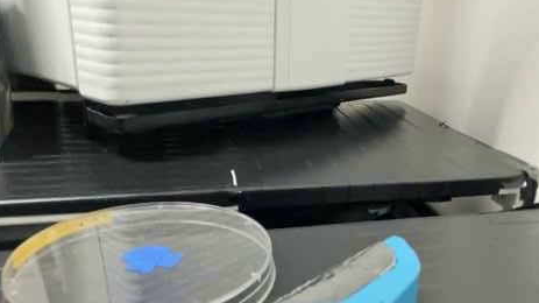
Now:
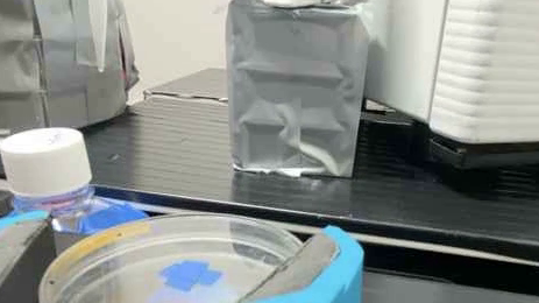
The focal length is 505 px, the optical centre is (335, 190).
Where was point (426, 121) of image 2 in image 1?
[76, 88]
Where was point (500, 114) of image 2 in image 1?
[144, 73]
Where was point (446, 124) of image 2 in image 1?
[92, 87]
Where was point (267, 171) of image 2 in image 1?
out of view
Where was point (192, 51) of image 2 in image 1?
out of view
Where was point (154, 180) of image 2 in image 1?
out of view
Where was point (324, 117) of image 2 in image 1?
out of view
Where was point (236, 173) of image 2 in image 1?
out of view
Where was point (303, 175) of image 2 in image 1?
out of view
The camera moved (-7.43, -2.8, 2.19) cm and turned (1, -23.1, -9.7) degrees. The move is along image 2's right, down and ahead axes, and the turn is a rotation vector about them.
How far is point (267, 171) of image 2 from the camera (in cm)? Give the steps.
Match in image 1: out of view, so can't triangulate
Depth by eye ~ 36.8 cm
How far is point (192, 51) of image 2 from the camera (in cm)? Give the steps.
Match in image 1: out of view, so can't triangulate
Depth by eye ~ 88.3 cm
